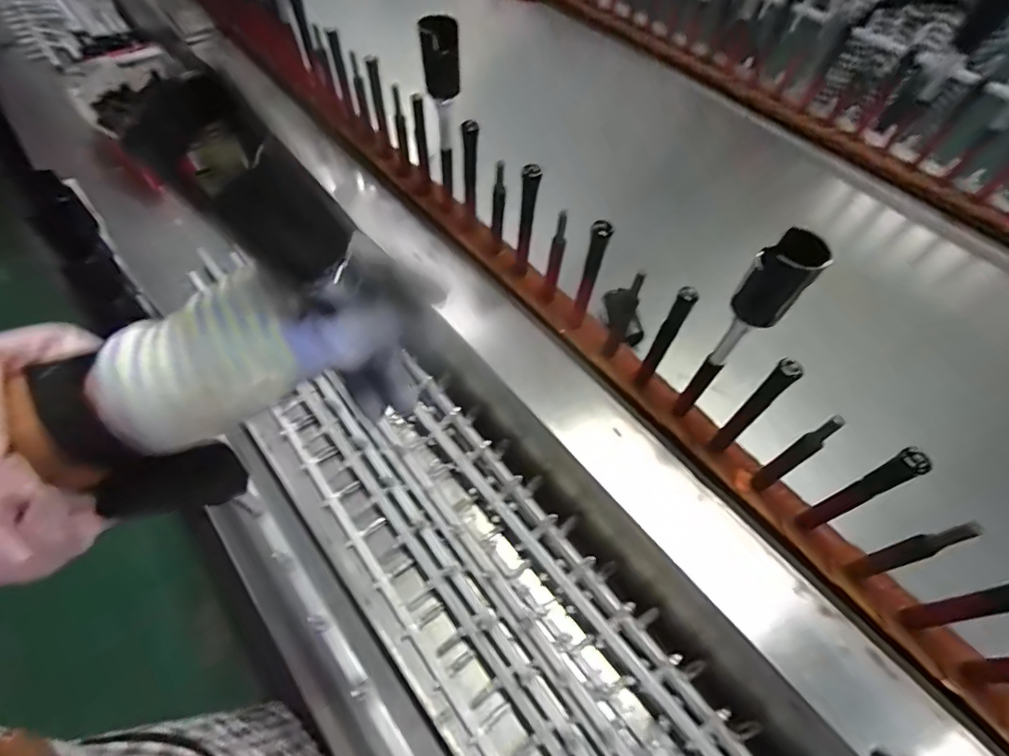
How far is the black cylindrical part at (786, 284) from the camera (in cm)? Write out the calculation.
Edge pixels: (816, 234), (738, 320)
True size ≈ 8.5 cm
Size in pixels = √((816 - 738)² + (320 - 234)²) = 116 px
Focal length ≈ 490 px
Depth = focal length × true size / size in pixels = 490 × 8.5 / 116 = 35.9 cm
